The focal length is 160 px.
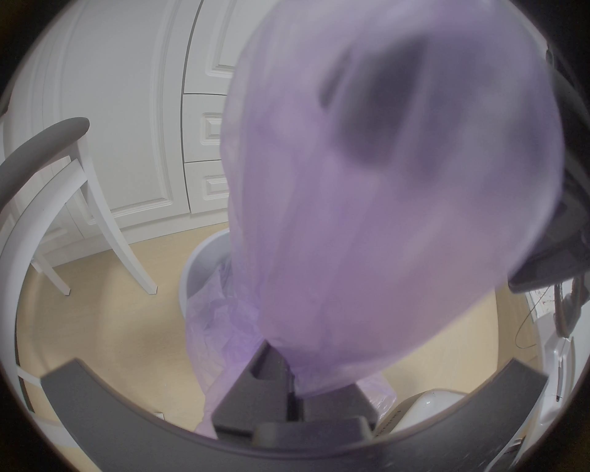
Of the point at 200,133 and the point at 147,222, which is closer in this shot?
the point at 200,133

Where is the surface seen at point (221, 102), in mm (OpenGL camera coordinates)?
(-186, 341, -306)

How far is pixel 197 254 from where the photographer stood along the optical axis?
22.0 centimetres

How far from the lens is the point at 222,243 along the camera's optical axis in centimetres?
26.8

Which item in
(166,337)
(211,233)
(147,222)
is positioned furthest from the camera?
(211,233)

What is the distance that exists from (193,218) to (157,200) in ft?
0.473

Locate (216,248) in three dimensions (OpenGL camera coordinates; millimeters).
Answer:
(-136, -20, -262)

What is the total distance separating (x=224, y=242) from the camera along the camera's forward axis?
0.274 m

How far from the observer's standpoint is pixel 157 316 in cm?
30.7

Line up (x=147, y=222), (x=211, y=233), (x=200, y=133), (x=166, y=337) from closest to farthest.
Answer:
(x=166, y=337)
(x=200, y=133)
(x=147, y=222)
(x=211, y=233)

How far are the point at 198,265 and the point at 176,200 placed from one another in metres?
0.338

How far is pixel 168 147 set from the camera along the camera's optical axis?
0.312 meters

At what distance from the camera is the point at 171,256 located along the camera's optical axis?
17.34 inches

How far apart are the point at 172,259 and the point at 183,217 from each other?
5.86 inches

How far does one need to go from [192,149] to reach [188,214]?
0.228 meters

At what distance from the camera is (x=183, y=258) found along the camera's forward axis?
451 millimetres

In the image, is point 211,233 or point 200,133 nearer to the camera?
point 200,133

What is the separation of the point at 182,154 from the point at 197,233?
0.948 feet

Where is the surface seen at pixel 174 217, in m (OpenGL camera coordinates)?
(-0.408, 0.065, -0.462)

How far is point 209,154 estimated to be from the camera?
1.282 ft

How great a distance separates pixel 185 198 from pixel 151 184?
0.111m

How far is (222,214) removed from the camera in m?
0.574

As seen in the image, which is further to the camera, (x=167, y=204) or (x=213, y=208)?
(x=213, y=208)
